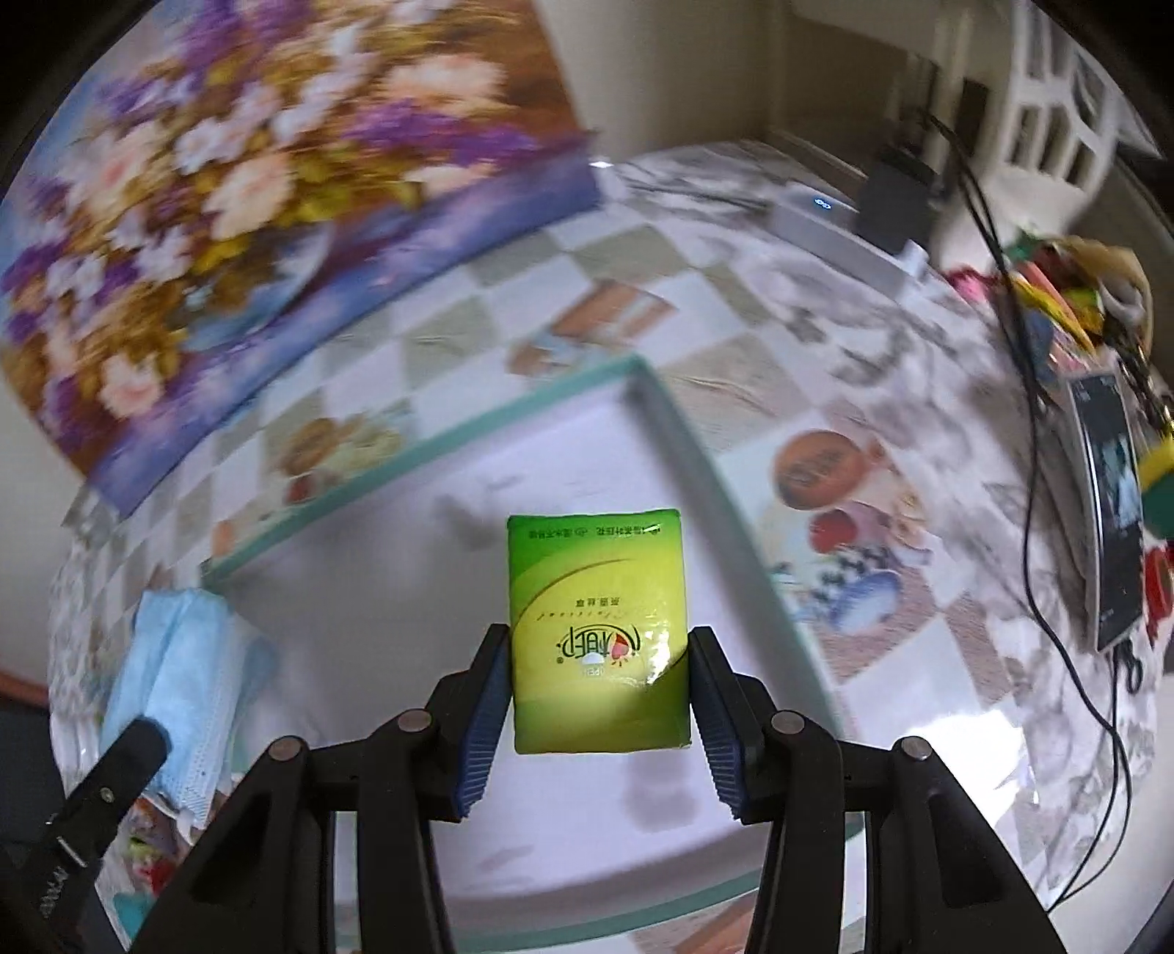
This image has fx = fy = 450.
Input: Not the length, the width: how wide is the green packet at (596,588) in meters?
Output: Around 0.043 meters across.
